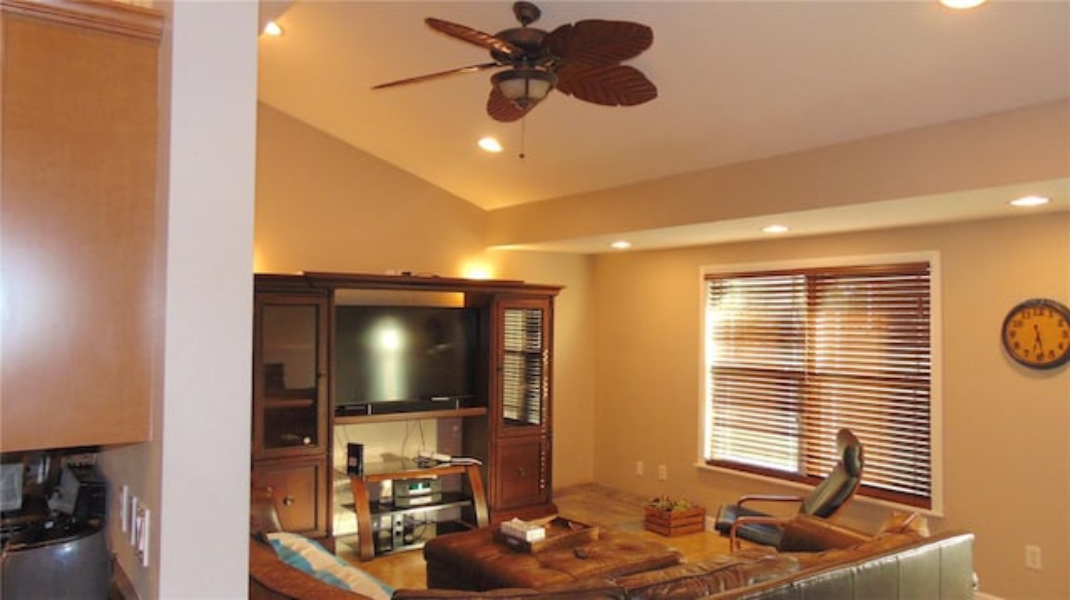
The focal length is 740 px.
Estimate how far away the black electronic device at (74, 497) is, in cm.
207.3
